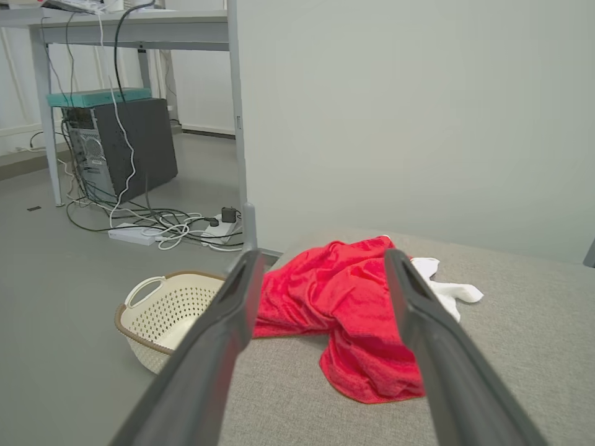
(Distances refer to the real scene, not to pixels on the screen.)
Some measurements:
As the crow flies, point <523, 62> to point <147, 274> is 124.2 centimetres.
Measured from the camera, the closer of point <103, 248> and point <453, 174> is point <453, 174>.
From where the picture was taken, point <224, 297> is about 8.6 centimetres away.
